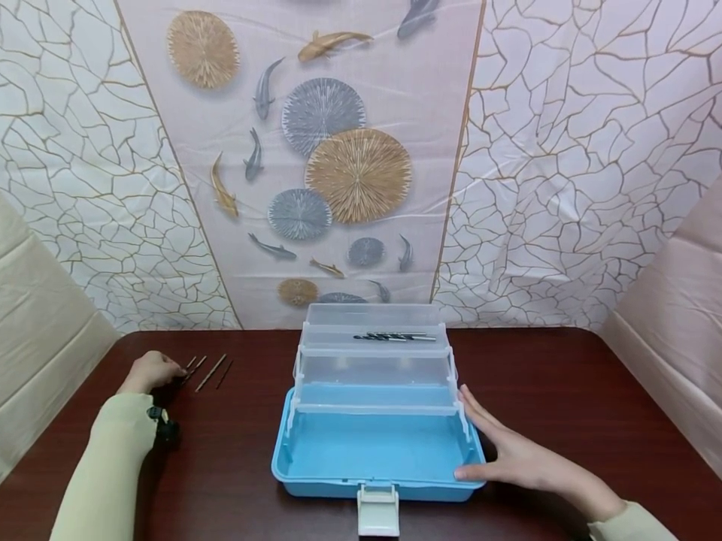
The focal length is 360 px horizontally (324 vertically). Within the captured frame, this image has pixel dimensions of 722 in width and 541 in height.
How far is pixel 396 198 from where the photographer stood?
21.46 inches

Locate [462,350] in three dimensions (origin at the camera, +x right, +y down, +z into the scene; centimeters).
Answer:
(20.0, 17.4, 72.6)

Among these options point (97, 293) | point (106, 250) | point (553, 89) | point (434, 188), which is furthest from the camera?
point (97, 293)

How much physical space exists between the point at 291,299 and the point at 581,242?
497 mm

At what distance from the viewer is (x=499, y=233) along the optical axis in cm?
57.7

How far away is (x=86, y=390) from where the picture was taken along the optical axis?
0.642 meters

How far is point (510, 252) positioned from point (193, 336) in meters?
0.662

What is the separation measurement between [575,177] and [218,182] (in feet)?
1.669

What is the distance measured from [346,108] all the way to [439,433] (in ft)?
1.754

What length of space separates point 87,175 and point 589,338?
0.935 meters

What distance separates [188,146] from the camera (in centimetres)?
48.3

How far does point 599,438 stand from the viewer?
1.954 ft

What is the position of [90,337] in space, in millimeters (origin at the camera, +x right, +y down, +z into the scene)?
(-518, 143, 672)

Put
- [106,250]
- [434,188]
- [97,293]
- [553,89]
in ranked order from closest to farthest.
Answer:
[553,89] → [434,188] → [106,250] → [97,293]

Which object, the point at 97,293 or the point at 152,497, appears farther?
the point at 97,293

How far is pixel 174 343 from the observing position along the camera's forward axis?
29.32 inches

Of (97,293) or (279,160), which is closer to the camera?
(279,160)

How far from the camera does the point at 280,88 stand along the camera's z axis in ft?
1.434

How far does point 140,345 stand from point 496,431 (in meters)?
0.687

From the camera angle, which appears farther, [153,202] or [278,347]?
[278,347]

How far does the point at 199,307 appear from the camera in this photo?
0.719m

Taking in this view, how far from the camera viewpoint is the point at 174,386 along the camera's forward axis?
2.117 ft

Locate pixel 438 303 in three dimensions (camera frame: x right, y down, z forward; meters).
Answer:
(0.149, 0.070, 0.711)
